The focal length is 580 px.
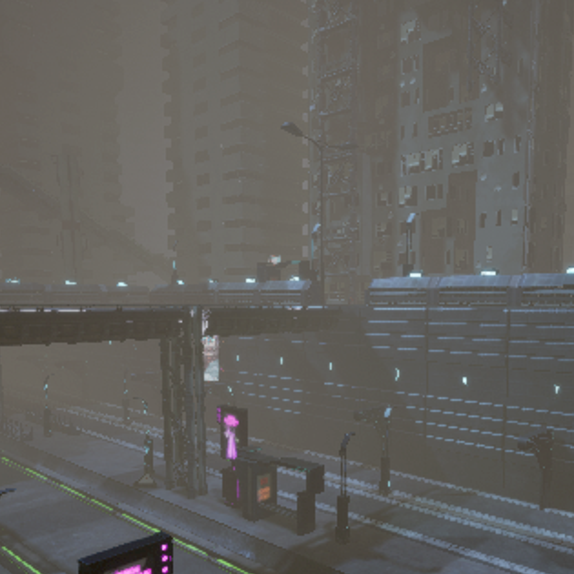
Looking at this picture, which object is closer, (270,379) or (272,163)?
(270,379)

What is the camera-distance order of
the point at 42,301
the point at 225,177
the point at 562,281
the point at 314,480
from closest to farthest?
the point at 314,480 → the point at 562,281 → the point at 42,301 → the point at 225,177

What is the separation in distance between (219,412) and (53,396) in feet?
168

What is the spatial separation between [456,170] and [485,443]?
2785 centimetres

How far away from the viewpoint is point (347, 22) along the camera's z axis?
60865mm

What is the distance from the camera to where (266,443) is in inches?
1973

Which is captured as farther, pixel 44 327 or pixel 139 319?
pixel 139 319

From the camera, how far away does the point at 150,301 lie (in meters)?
65.8

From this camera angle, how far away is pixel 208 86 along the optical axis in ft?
269

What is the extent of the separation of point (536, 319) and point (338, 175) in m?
32.2

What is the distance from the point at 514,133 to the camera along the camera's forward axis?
50.0 meters

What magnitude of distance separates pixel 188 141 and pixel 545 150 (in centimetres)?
4858

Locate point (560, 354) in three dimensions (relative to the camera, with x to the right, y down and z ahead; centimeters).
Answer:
(1593, 392, 3216)

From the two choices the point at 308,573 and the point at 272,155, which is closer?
the point at 308,573

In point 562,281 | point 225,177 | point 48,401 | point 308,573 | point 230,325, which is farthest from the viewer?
point 225,177

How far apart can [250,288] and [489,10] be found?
3137 centimetres

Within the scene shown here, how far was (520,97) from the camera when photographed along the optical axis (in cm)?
4981

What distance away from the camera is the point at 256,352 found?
173 feet

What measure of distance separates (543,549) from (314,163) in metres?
49.7

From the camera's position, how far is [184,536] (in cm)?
3079

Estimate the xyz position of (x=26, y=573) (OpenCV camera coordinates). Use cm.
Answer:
(-1281, 1424, 2864)

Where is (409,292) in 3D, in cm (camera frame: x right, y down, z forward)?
(870, 53, 4087)

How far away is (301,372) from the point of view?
48313mm
